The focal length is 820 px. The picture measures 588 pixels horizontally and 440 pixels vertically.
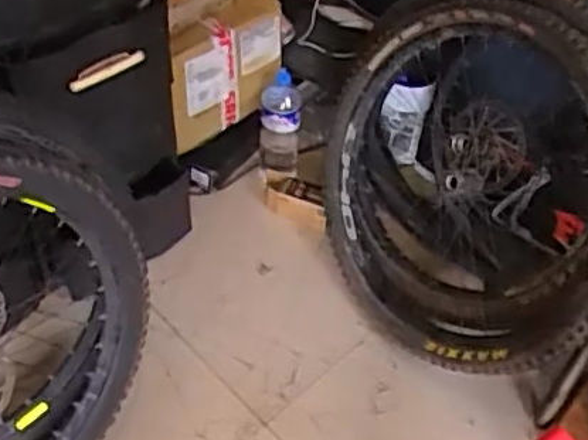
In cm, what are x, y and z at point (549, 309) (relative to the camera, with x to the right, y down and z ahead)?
(41.1, 14.2, 135.5)

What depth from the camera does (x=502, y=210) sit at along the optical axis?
1699mm

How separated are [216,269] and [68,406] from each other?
1.419 feet

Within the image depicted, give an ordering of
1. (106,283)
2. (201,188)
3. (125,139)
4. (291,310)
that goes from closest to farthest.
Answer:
(106,283) < (125,139) < (291,310) < (201,188)

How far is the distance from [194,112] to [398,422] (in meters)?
0.695

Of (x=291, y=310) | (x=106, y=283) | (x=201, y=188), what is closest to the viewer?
(x=106, y=283)

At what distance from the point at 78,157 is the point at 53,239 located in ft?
0.870

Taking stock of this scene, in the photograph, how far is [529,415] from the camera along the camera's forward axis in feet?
4.905

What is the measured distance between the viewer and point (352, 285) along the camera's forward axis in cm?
160.8

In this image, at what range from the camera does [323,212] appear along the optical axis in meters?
1.694

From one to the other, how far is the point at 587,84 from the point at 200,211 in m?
0.866

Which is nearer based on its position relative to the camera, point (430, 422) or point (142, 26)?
point (142, 26)

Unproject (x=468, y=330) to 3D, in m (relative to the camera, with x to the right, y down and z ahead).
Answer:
(0.308, 0.193, 1.487)

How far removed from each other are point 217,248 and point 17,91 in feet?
2.059

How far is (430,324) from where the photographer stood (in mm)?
1528

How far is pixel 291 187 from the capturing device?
68.47 inches

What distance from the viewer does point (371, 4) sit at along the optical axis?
5.543 feet

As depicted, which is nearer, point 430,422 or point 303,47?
point 430,422

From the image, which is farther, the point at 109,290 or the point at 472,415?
the point at 472,415

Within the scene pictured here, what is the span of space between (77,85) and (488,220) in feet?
2.985

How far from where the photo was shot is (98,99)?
1.293 meters

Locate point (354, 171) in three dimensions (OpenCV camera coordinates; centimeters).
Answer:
(12.2, -9.8, 164.8)

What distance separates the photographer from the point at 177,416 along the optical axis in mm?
1493
